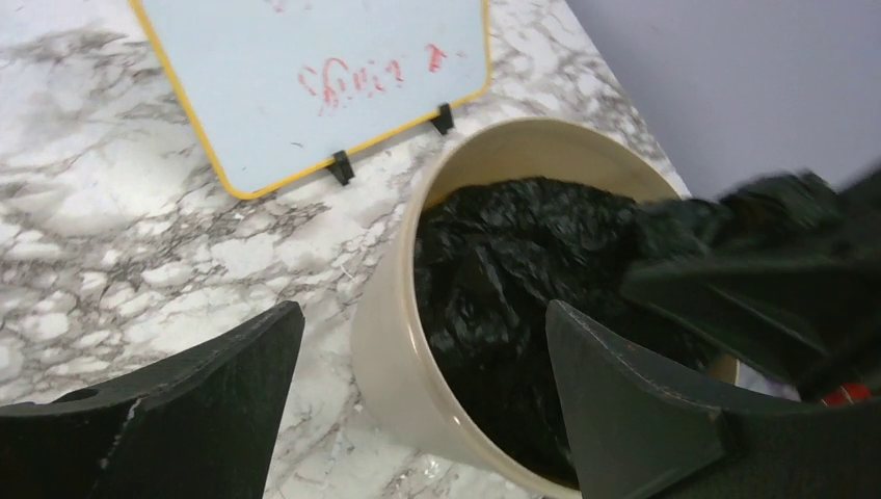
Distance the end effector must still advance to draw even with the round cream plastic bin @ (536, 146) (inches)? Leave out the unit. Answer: 7.4
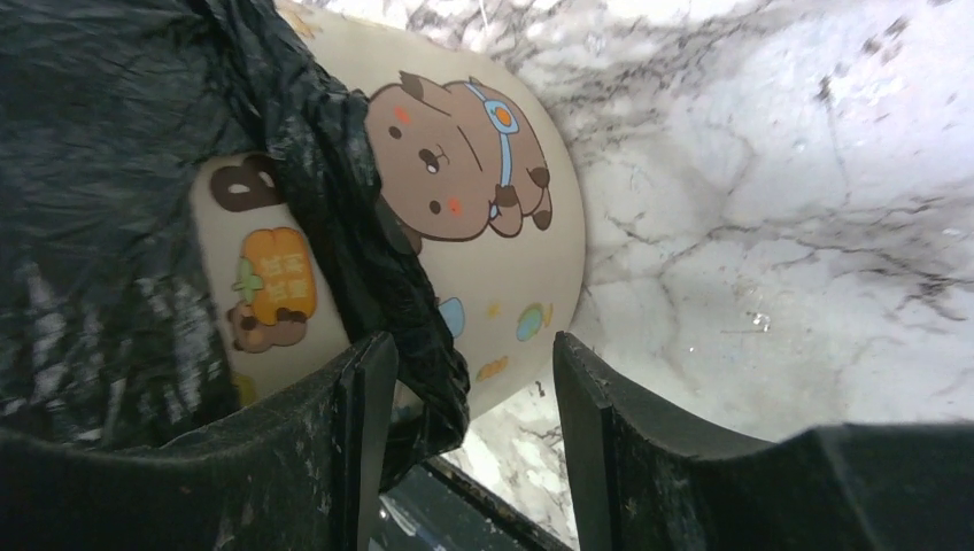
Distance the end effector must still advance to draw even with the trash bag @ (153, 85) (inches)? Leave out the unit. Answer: 1.1
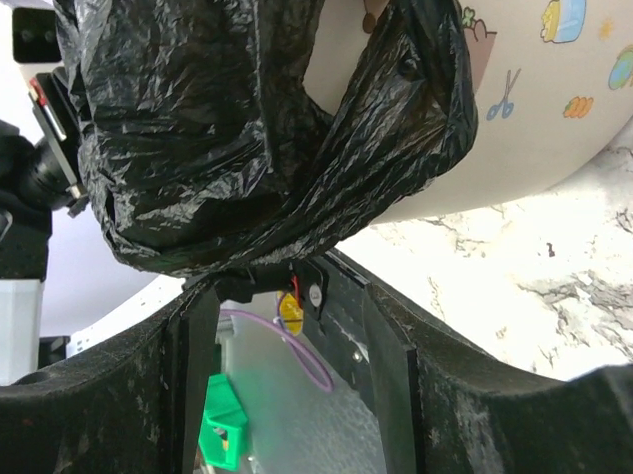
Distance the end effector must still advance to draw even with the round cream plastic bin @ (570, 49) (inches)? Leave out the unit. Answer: 2.9
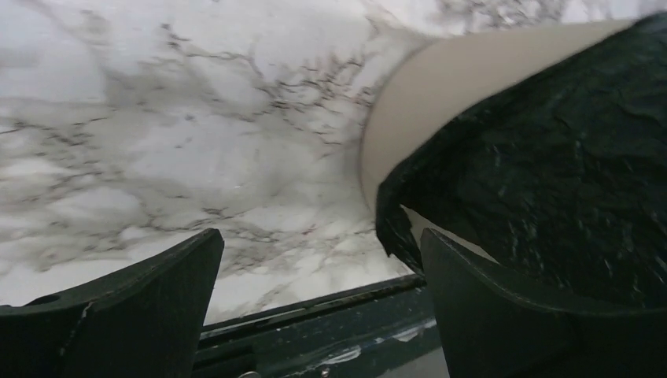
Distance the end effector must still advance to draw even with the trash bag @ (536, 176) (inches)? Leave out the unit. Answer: 1.1
